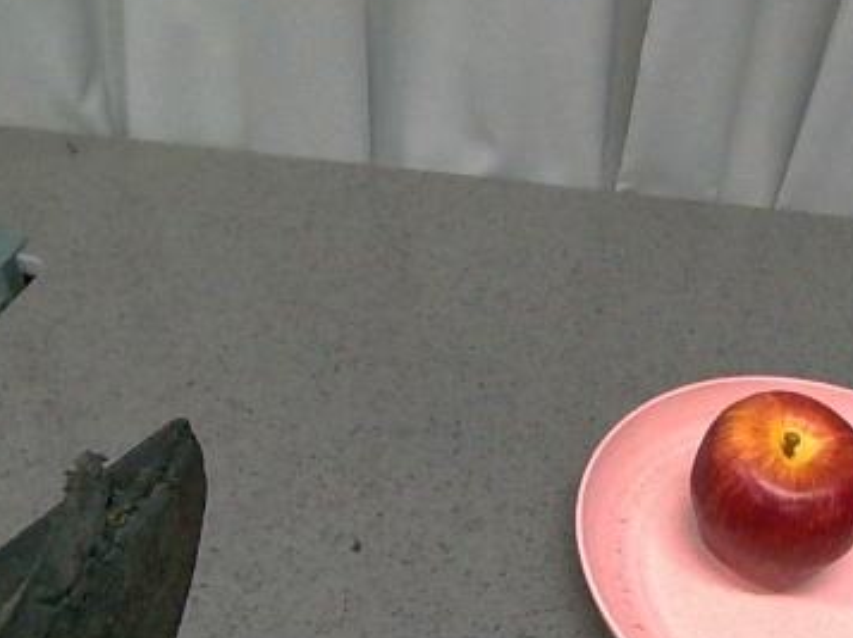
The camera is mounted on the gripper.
Can you confirm whether the apple is wider than 60 mm? True or false?
Answer: True
Which way does the apple need to move, left or right, to be horizontally centred in the photo?
Answer: left
